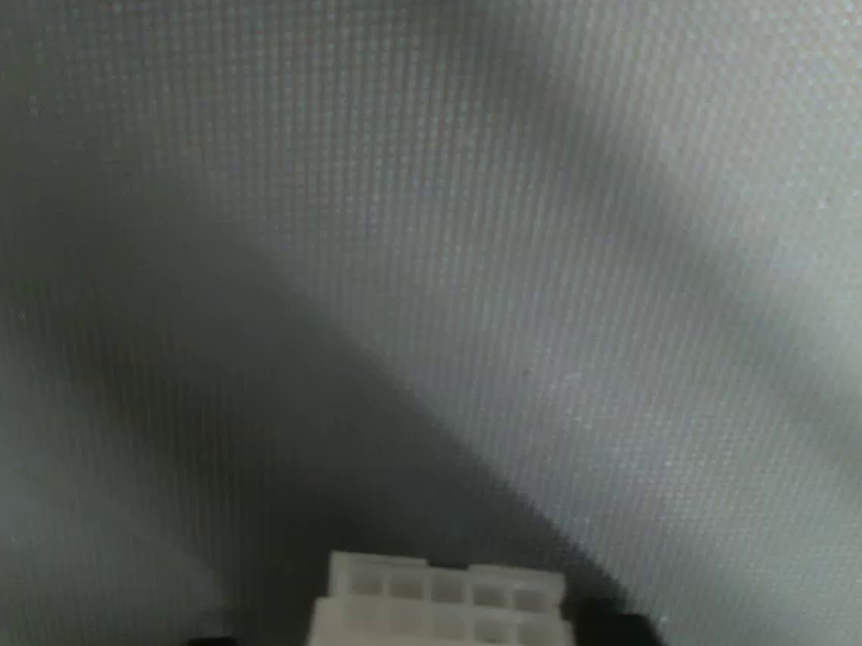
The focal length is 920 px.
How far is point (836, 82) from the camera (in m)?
0.072
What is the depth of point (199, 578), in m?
0.104
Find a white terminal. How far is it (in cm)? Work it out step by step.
Pixel: (408, 633)
Edge pixels: (311, 629), (571, 629)
Size in the image = 571 - 311 = 260 px
Real size ~ 2.6 cm
Distance = focal length * real size / size in the image = 920 * 2.6 / 260 = 9.2 cm
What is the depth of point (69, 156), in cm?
7.6
